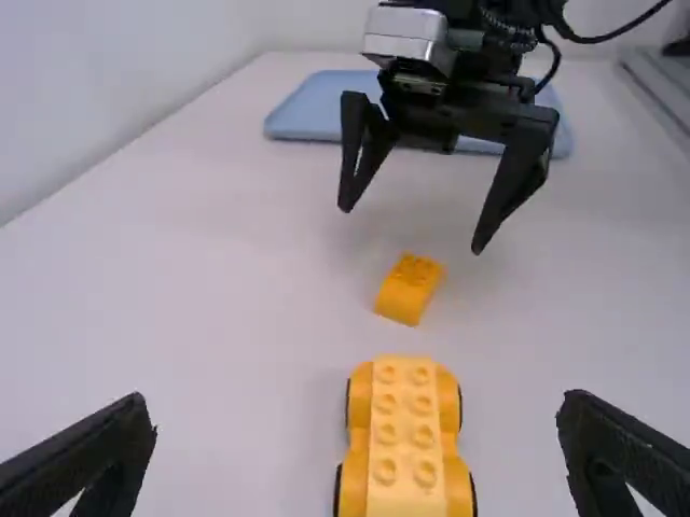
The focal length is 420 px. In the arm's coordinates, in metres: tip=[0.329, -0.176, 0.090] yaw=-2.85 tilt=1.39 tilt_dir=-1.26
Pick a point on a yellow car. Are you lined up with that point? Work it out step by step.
Yellow car: at (403, 469)
Going straight down, the gripper lands: below the picture
Error right in the picture ≈ 0.013 m
Error up in the picture ≈ 0.034 m
Picture right, in the arm's axes = (cos(yaw), sin(yaw)) = (cos(-2.85), sin(-2.85)) = (-0.958, -0.287)
Picture up, in the arm's axes = (-sin(yaw), cos(yaw)) = (0.287, -0.958)
Move = error right * picture right + error up * picture up = 0.013 * (-0.958, -0.287) + 0.034 * (0.287, -0.958) = (-0.003, -0.036) m
Target = tip + move = (0.329, -0.176) + (-0.003, -0.036) = (0.326, -0.212) m
Length of the move = sqrt((-0.003)^2 + (-0.036)^2) = 0.036 m
Lined up (within 0.02 m)? 0.036 >= 0.02, so no
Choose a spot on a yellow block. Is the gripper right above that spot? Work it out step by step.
Yellow block: at (413, 280)
Going straight down, the gripper lands: below the picture
Error right in the picture ≈ 0.031 m
Error up in the picture ≈ 0.169 m
Picture right, in the arm's axes = (cos(yaw), sin(yaw)) = (cos(-2.85), sin(-2.85)) = (-0.958, -0.287)
Picture up, in the arm's axes = (-sin(yaw), cos(yaw)) = (0.287, -0.958)
Move = error right * picture right + error up * picture up = 0.031 * (-0.958, -0.287) + 0.169 * (0.287, -0.958) = (0.019, -0.171) m
Target = tip + move = (0.329, -0.176) + (0.019, -0.171) = (0.348, -0.347) m
Length of the move = sqrt(0.019^2 + (-0.171)^2) = 0.172 m
Lined up (within 0.02 m)? 0.172 >= 0.02, so no
